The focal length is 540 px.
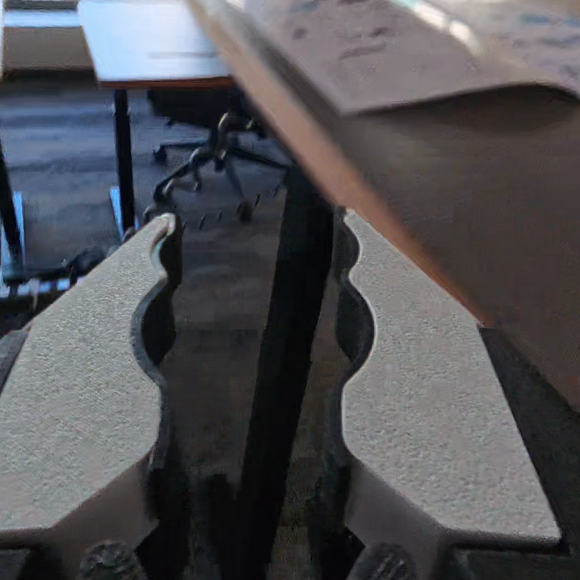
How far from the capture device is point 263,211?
7.788 ft

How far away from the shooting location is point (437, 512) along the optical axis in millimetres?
67

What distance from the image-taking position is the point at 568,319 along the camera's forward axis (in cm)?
21.7

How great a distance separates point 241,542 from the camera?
99.5 cm

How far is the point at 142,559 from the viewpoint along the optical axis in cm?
101.6
